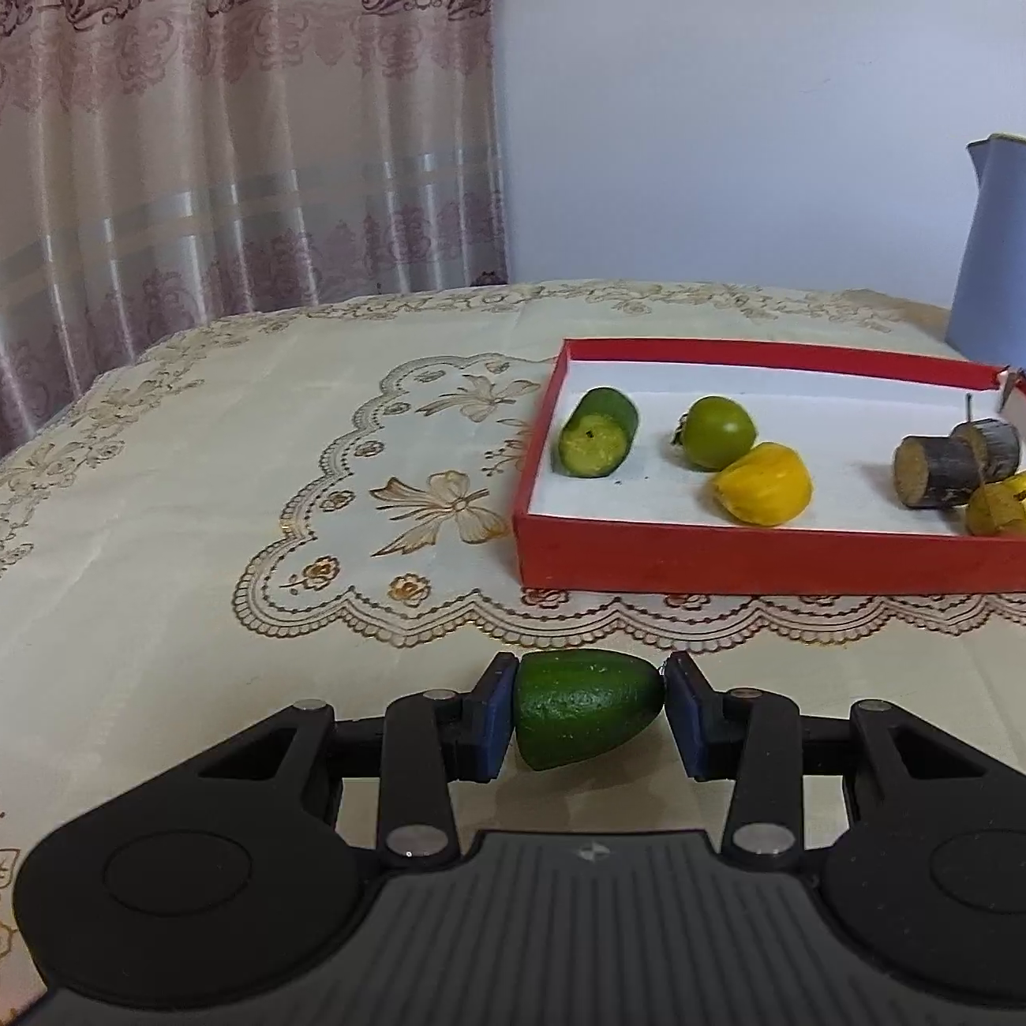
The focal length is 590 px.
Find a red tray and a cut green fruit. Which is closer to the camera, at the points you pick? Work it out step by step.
Red tray: pixel (638, 529), depth ~ 19.6 cm
Cut green fruit: pixel (581, 703), depth ~ 12.6 cm
Comparison: 12.6 < 19.6
Closer: cut green fruit
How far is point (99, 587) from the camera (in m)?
0.21
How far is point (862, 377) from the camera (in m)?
0.34
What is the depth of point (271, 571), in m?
0.23
